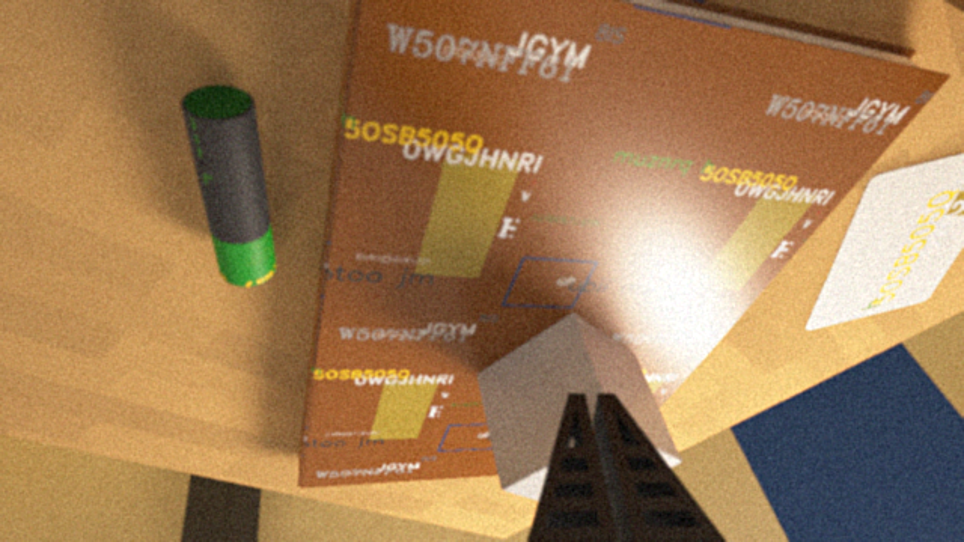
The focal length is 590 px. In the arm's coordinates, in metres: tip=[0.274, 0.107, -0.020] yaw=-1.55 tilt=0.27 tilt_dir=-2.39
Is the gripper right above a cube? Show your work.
Cube: at (541, 393)
Where the gripper would land: (551, 299)
Gap right in the picture ≈ -0.006 m
Gap up in the picture ≈ -0.021 m
Picture right, in the arm's axes = (cos(yaw), sin(yaw)) = (cos(-1.55), sin(-1.55)) = (0.021, -1.000)
Picture up, in the arm's axes = (-sin(yaw), cos(yaw)) = (1.000, 0.021)
Move = gap right × picture right + gap up × picture up = -0.006 × (0.021, -1.000) + (-0.021) × (1.000, 0.021) = (-0.021, 0.006) m
Target = tip + move = (0.274, 0.107) + (-0.021, 0.006) = (0.253, 0.113) m
Distance to move = √((-0.021)² + 0.006²) = 0.022 m
Lined up (within 0.02 m)? 0.022 ≥ 0.02, so no
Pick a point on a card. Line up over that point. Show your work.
Card: at (895, 241)
Where the gripper would land: (551, 299)
Gap right in the picture ≈ 0.134 m
Gap up in the picture ≈ -0.013 m (measured parallel to the ground, though from here the point appears above the landing spot)
Picture right, in the arm's axes = (cos(yaw), sin(yaw)) = (cos(-1.55), sin(-1.55)) = (0.021, -1.000)
Picture up, in the arm's axes = (-sin(yaw), cos(yaw)) = (1.000, 0.021)
Move = gap right × picture right + gap up × picture up = 0.134 × (0.021, -1.000) + (-0.013) × (1.000, 0.021) = (-0.010, -0.134) m
Target = tip + move = (0.274, 0.107) + (-0.010, -0.134) = (0.264, -0.027) m
Distance to move = √((-0.010)² + (-0.134)²) = 0.134 m
Lined up to begin with (within 0.02 m)? 0.134 ≥ 0.02, so no
